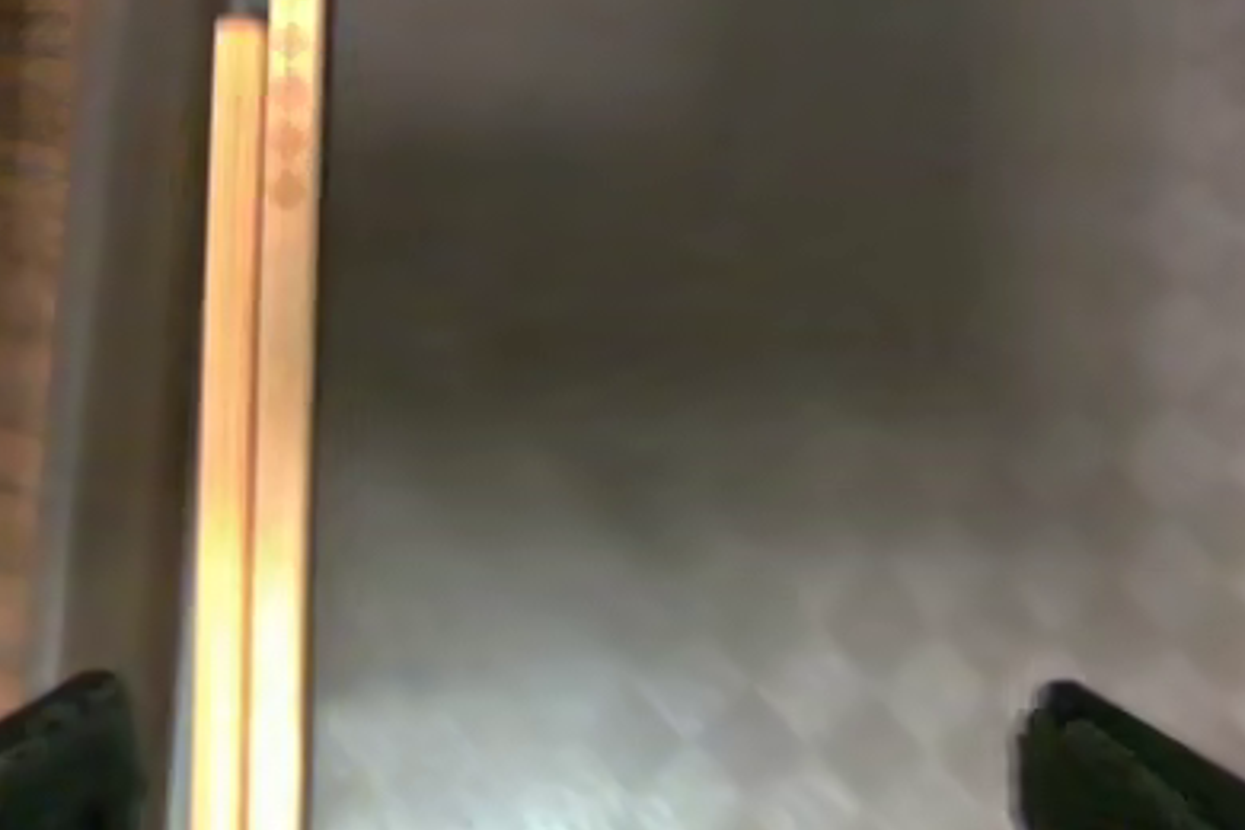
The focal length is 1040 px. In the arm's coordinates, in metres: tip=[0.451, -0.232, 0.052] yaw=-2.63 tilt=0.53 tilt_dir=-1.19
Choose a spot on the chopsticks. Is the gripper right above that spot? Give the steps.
Chopsticks: at (266, 429)
Spot straight below the gripper: (547, 622)
Gap right in the image ≈ -0.040 m
Gap up in the image ≈ 0.028 m
Image right, in the arm's axes = (cos(yaw), sin(yaw)) = (cos(-2.63), sin(-2.63)) = (-0.872, -0.490)
Image up, in the arm's axes = (-sin(yaw), cos(yaw)) = (0.490, -0.872)
Move = gap right × image right + gap up × image up = -0.040 × (-0.872, -0.490) + 0.028 × (0.490, -0.872) = (0.049, -0.005) m
Target = tip + move = (0.451, -0.232) + (0.049, -0.005) = (0.500, -0.237) m
Distance to move = √(0.049² + (-0.005)²) = 0.049 m
Lined up (within 0.02 m)? 0.049 ≥ 0.02, so no
